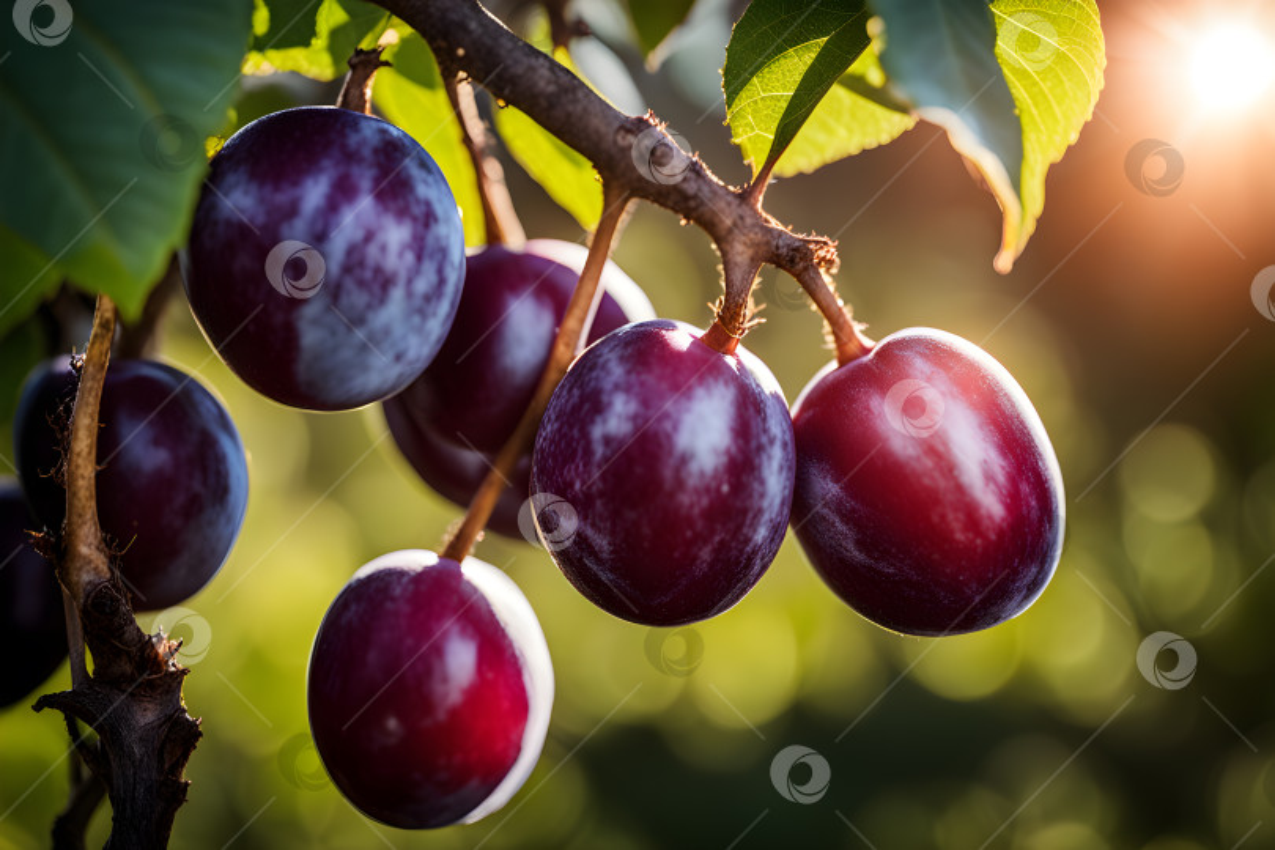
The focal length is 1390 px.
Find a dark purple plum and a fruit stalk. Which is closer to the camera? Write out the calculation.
Dark purple plum: pixel (326, 258), depth ≈ 20.2 cm
Fruit stalk: pixel (546, 380), depth ≈ 23.3 cm
Compare the depths: 20.2 < 23.3
Closer: dark purple plum
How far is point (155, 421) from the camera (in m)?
0.240
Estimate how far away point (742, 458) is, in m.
0.207
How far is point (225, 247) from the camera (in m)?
0.202
